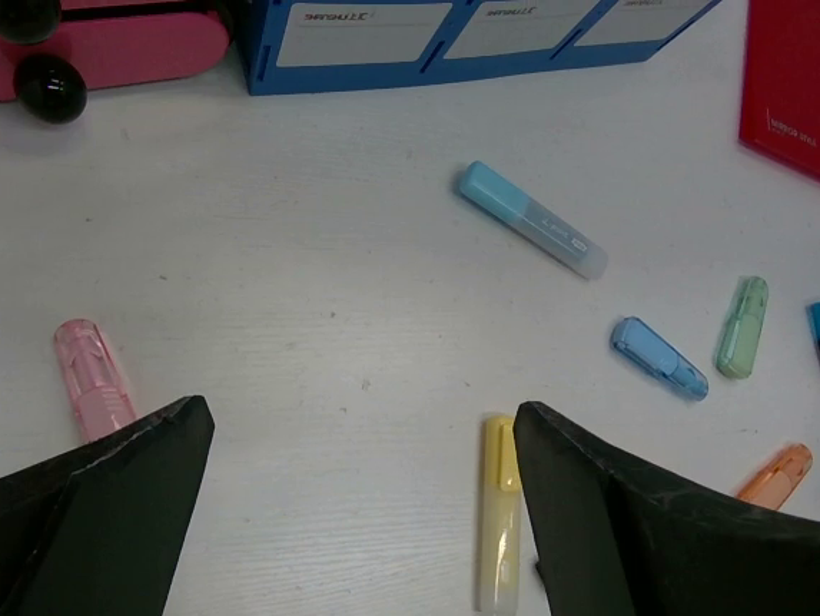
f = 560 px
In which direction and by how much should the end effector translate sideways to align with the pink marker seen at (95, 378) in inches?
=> left by 5.3 inches
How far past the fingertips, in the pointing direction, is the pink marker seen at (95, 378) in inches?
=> approx. 3.1 inches
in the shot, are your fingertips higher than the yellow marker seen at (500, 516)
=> yes
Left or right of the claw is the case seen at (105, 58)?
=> left
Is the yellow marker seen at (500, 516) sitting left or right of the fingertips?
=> right
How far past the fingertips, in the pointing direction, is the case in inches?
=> approx. 8.2 inches
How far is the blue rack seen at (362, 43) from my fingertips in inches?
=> approx. 9.5 inches
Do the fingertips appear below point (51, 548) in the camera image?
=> no
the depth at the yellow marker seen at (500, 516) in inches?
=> approx. 13.1 inches
